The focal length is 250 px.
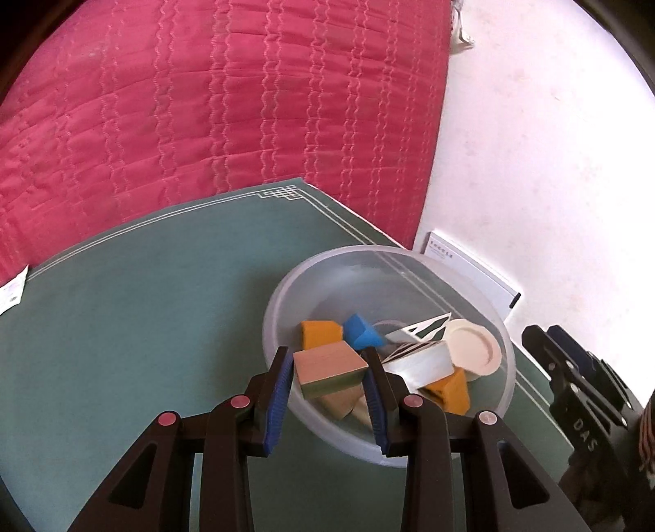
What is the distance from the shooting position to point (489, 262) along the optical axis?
0.72 meters

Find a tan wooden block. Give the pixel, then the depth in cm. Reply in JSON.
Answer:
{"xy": [330, 368], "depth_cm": 11.2}

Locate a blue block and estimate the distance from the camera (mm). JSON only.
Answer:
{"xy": [360, 332], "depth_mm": 202}

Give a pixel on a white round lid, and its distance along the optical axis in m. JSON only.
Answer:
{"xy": [475, 348], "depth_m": 0.197}

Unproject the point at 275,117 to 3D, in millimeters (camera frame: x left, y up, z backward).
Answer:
(104, 330, -403)

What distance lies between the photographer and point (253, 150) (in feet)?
1.39

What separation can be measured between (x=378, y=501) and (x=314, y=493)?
0.04 meters

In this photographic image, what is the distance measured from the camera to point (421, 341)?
185 millimetres

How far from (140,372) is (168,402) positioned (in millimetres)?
43

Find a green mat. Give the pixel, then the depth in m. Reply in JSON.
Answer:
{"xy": [143, 307], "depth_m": 0.218}

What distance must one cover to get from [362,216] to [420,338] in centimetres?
55.2

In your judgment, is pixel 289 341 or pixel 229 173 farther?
pixel 229 173

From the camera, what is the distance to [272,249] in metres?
0.31

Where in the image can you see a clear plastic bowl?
[324, 430]

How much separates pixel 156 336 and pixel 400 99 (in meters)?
0.71

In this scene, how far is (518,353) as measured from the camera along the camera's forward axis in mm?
225

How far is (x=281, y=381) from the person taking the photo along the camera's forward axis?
9.7 cm

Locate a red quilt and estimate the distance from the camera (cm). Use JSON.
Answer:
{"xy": [205, 102], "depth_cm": 31.0}

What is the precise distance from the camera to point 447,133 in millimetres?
651

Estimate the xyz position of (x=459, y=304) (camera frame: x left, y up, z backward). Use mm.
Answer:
(-149, -20, -262)

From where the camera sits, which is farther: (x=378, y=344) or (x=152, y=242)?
(x=152, y=242)

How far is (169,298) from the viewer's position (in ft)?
0.76

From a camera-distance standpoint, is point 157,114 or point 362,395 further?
point 157,114
